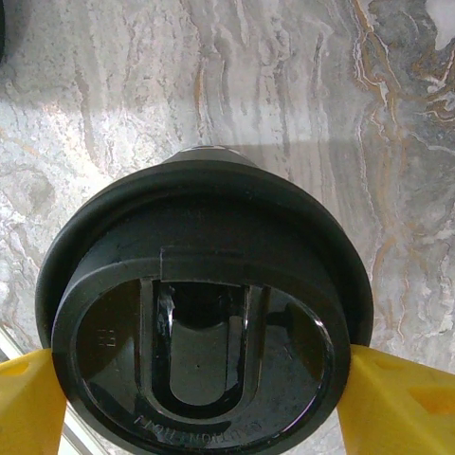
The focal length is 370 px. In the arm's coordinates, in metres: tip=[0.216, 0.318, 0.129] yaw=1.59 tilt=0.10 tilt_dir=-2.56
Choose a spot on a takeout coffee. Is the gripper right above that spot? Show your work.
Takeout coffee: at (195, 313)
Going straight down, the gripper lands at: (200, 368)
Gap right in the picture ≈ -0.001 m
Gap up in the picture ≈ 0.021 m
Picture right, in the arm's axes = (cos(yaw), sin(yaw)) = (cos(1.59), sin(1.59)) = (-0.019, 1.000)
Picture up, in the arm's axes = (-sin(yaw), cos(yaw)) = (-1.000, -0.019)
Move = gap right × picture right + gap up × picture up = -0.001 × (-0.019, 1.000) + 0.021 × (-1.000, -0.019) = (-0.021, -0.001) m
Goal = tip + move = (0.216, 0.318) + (-0.021, -0.001) = (0.195, 0.317) m
Distance to move = √((-0.021)² + (-0.001)²) = 0.021 m
Lined up (within 0.02 m)? 0.021 ≥ 0.02, so no
